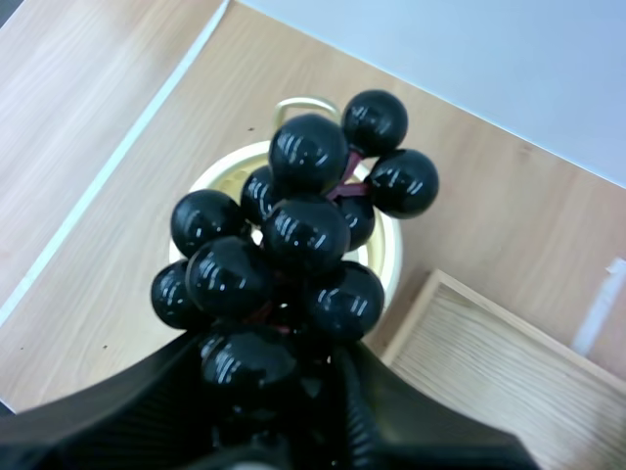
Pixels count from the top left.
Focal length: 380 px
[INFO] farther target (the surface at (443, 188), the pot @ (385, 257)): surface at (443, 188)
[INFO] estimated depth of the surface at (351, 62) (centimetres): 37.0
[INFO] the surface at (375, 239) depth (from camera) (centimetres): 26.2
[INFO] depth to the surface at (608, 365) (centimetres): 29.2
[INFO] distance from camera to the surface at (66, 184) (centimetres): 37.6
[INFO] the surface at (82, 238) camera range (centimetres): 36.2
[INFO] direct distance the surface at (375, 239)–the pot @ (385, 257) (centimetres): 1.5
